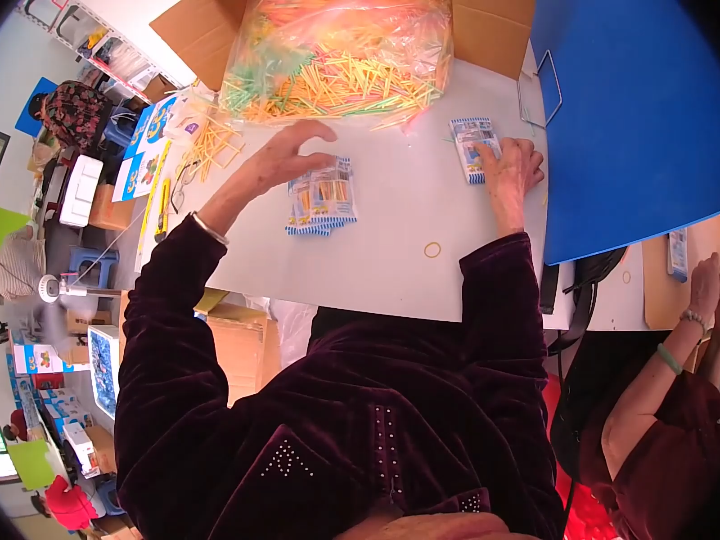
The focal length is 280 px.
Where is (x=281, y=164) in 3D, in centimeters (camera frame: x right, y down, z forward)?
(-8.1, -11.1, 26.6)

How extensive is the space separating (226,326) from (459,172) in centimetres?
55.2

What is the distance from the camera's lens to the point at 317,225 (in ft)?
1.245

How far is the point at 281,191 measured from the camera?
407 millimetres

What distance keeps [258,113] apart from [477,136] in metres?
0.367

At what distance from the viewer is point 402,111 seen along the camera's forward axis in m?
0.390

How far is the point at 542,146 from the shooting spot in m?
0.347

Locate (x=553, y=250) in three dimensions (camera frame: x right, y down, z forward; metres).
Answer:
(0.261, -0.026, 0.305)

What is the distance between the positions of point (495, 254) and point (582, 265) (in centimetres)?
15.4

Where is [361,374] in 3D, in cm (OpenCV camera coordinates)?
(0.2, 11.4, 28.5)

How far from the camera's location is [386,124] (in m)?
0.393

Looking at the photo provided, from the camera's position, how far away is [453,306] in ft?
1.127

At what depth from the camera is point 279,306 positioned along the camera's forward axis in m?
1.117

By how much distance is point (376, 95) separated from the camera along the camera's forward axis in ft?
1.310

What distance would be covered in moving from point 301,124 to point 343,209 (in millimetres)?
133

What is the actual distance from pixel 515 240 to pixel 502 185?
6.9 cm

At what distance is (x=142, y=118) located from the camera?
0.873 meters
